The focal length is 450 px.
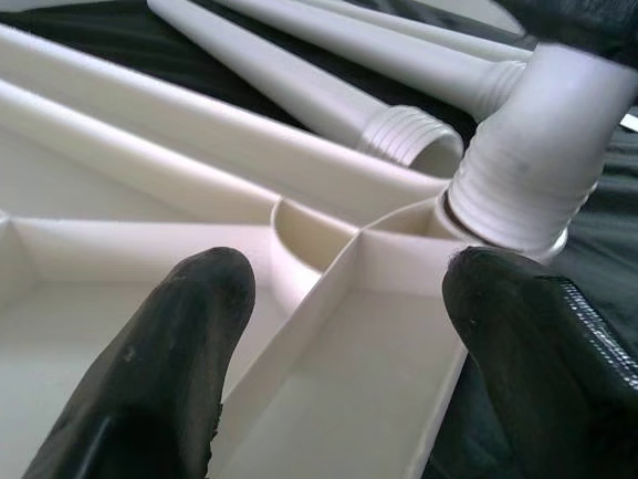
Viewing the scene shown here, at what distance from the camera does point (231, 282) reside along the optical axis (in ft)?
0.290

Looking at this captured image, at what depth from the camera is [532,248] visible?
0.197 meters

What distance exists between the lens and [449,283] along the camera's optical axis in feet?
0.334

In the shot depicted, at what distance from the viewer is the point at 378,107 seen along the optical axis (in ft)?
0.857

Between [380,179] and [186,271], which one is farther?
[380,179]

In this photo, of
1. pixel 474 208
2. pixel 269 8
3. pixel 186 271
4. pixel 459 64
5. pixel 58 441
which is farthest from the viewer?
pixel 269 8

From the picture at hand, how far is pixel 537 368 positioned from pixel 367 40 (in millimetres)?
379

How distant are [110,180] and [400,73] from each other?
0.822 feet

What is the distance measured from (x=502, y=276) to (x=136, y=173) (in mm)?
203

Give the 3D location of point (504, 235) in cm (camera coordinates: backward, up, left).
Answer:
(-19.2, 0.2, -8.0)

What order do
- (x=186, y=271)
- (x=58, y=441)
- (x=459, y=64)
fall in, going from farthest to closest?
(x=459, y=64)
(x=186, y=271)
(x=58, y=441)

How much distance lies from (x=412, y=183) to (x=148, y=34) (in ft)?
1.095

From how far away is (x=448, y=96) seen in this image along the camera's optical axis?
350mm

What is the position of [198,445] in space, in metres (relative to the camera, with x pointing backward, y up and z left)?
(-0.065, -0.031, 0.018)

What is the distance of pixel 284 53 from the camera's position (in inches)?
13.39

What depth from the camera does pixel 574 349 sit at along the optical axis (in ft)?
0.201

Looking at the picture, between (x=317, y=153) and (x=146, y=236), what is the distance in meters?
0.100

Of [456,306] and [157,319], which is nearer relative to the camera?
[157,319]

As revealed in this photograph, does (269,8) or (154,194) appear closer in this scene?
(154,194)

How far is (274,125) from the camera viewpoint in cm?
24.5

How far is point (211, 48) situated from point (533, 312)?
0.383 metres

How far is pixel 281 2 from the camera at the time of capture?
18.01 inches

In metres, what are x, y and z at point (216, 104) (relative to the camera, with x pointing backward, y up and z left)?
(-0.257, 0.077, 0.059)
